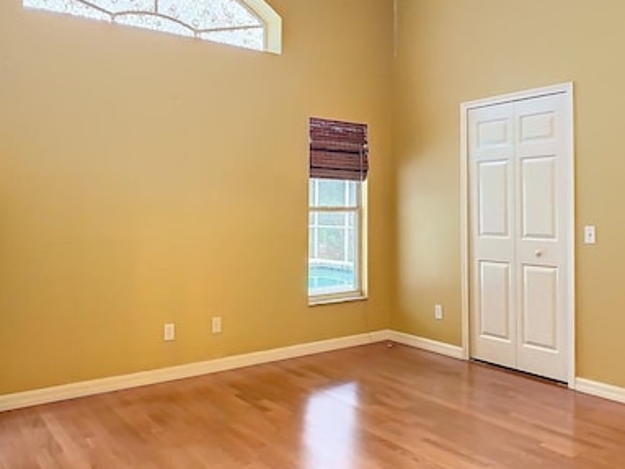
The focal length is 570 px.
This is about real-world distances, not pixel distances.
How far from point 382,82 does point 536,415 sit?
10.9 ft

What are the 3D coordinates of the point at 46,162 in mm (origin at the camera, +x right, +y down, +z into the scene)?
(-1736, -472, 3792)

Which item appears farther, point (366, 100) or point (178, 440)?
point (366, 100)

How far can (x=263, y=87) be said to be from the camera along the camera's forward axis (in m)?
4.69

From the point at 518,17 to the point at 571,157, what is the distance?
122 centimetres

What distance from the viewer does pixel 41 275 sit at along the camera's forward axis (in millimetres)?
3803

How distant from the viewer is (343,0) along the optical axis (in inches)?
202

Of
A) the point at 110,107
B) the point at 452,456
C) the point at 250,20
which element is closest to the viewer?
the point at 452,456

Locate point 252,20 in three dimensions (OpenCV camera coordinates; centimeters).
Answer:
(-50, -180, 478)

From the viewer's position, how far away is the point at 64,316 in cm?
390

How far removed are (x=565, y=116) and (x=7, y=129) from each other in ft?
12.4

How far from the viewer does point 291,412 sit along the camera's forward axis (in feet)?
11.8

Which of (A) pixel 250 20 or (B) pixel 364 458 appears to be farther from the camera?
(A) pixel 250 20

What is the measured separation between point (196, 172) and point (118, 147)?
0.60m

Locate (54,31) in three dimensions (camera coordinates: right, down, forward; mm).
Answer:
(-1693, -1336, 3804)

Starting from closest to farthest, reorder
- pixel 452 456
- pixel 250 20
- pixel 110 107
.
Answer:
pixel 452 456 → pixel 110 107 → pixel 250 20

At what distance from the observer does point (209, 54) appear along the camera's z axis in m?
4.41

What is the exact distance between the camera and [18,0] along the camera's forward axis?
12.1ft

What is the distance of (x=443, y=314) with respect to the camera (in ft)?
16.5

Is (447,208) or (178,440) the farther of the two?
(447,208)

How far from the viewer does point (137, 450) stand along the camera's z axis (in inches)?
121

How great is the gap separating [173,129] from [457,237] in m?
2.51

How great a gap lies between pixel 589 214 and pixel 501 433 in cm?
168
